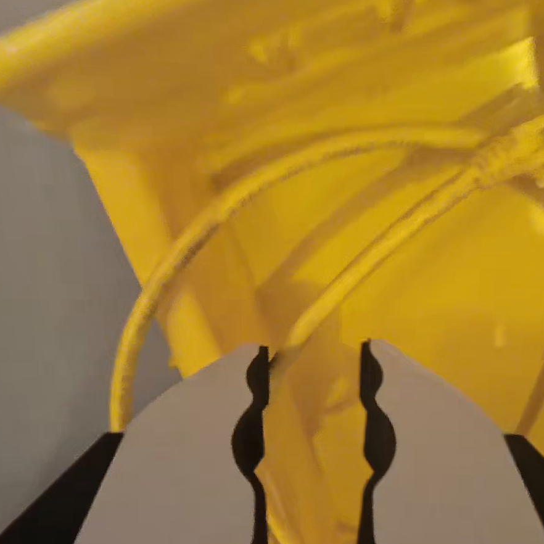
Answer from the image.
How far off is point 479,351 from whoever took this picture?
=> Close to 183 mm.
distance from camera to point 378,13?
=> About 106 mm.
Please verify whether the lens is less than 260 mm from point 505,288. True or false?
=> True
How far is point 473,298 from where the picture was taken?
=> That's 179 mm.
